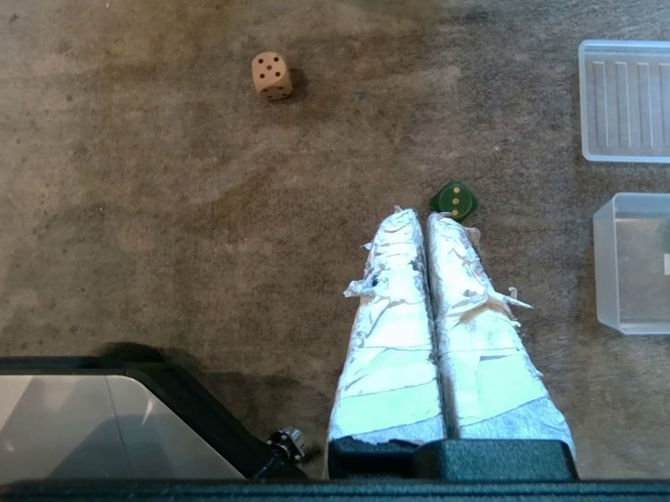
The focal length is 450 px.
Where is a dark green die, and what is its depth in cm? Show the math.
Pixel: (455, 201)
Edges: (440, 189), (467, 216)
Apparent span = √((467 - 440)² + (216 - 189)²) = 38 px
Physical span ≈ 5.1 cm
Distance = focal length × physical span / apparent span = 450 × 5.1 / 38 = 60.4 cm
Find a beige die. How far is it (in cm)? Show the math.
Pixel: (272, 75)
Edges: (252, 80), (290, 72)
Apparent span = √((290 - 252)² + (80 - 72)²) = 39 px
Physical span ≈ 5.4 cm
Distance = focal length × physical span / apparent span = 450 × 5.4 / 39 = 62.3 cm
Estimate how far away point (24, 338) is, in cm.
64.4
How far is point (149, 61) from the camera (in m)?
0.684
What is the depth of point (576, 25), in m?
0.685
